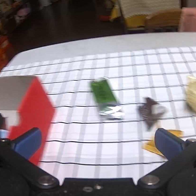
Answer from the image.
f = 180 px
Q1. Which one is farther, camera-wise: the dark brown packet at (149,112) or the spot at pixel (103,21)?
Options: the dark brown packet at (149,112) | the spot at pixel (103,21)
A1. the spot at pixel (103,21)

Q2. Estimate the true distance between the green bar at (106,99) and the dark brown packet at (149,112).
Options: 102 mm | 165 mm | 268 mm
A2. 102 mm

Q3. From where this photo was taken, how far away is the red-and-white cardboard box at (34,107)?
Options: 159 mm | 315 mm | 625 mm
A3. 315 mm

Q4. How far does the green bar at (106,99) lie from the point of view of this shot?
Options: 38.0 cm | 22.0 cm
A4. 38.0 cm

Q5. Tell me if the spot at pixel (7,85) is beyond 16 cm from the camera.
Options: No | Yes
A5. Yes

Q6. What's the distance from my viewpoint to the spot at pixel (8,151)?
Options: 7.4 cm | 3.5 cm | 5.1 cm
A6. 7.4 cm

